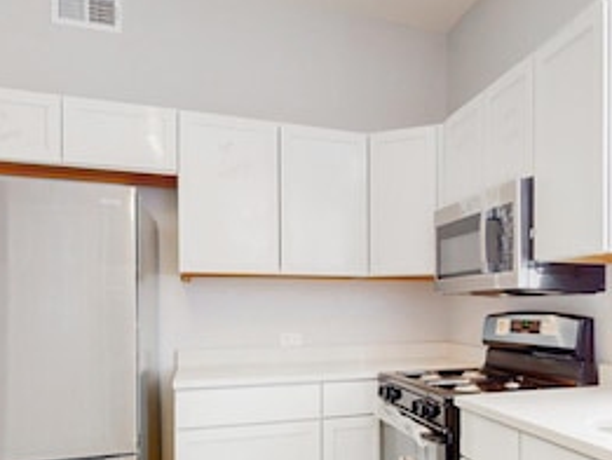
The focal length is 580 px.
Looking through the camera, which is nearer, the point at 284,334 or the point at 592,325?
the point at 592,325

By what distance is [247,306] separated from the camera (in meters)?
3.22

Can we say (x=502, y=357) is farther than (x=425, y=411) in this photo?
Yes

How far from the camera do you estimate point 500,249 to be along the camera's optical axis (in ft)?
7.09

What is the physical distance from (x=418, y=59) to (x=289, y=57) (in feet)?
2.54

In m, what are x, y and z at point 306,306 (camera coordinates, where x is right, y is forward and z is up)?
(0.03, 3.27, -0.43)

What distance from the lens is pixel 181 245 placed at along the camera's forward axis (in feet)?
9.36

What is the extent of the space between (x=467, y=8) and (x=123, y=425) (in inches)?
108

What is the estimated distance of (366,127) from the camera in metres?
3.48

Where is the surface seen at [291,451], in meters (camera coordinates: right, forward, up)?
(-0.05, 2.54, -0.98)

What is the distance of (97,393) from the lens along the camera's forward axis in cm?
225

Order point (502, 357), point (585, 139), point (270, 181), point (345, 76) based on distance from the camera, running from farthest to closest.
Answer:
point (345, 76), point (270, 181), point (502, 357), point (585, 139)

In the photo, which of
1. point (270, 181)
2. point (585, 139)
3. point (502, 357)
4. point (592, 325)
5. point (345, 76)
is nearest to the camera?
point (585, 139)

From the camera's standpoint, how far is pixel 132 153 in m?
2.88

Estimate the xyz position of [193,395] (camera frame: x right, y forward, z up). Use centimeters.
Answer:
(-45, 252, -70)

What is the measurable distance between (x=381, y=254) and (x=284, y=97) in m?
1.05

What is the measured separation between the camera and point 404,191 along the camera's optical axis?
9.71 ft

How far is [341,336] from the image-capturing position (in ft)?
10.7

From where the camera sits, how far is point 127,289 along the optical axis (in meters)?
2.32

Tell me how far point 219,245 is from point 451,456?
1519 millimetres

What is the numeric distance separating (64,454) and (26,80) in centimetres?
181

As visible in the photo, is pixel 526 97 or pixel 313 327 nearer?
pixel 526 97

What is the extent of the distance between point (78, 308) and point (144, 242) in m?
0.35
